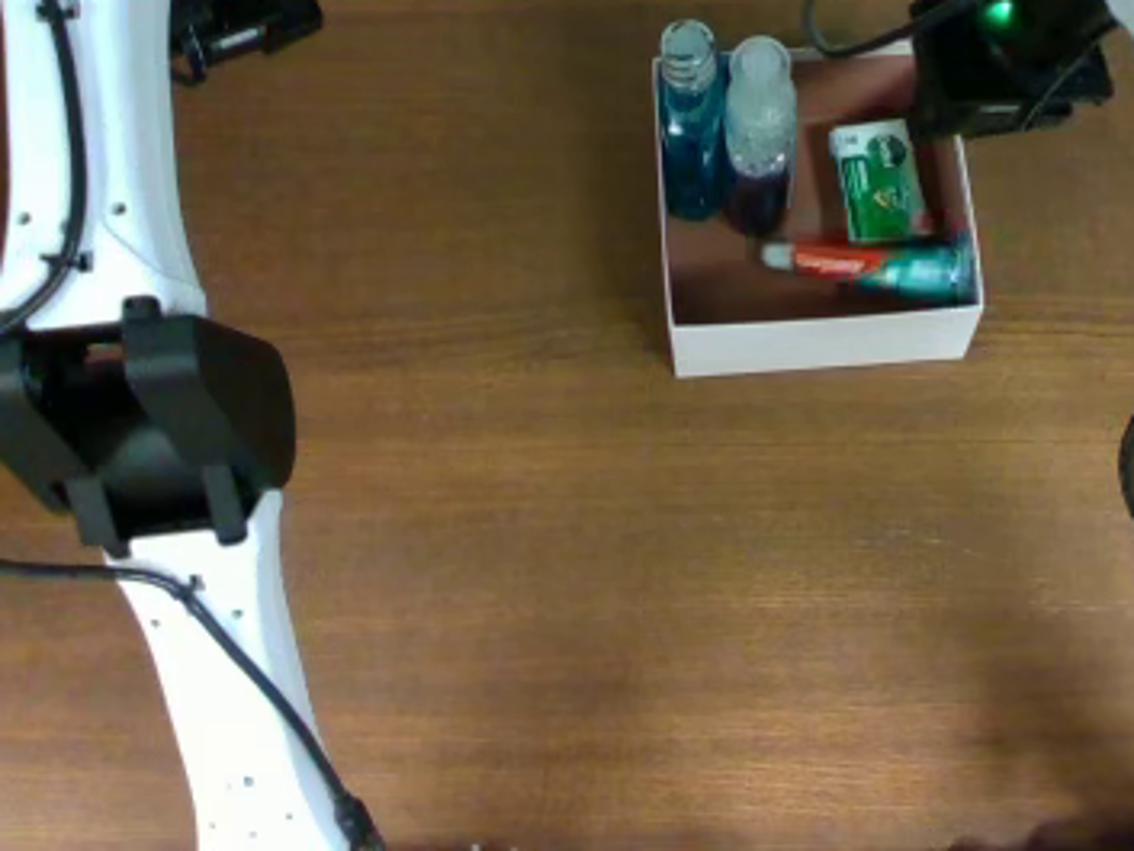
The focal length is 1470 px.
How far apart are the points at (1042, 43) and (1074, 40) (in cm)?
1.7
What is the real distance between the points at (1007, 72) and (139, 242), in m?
0.417
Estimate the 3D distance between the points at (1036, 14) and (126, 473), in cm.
45.6
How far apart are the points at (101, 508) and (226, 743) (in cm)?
12.4
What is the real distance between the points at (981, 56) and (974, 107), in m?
0.026
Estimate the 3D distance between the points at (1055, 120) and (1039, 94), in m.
0.031
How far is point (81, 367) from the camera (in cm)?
59.7
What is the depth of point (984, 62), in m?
0.744
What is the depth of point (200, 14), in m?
0.713
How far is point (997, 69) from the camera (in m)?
0.740
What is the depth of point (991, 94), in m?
0.742
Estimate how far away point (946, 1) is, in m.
0.755
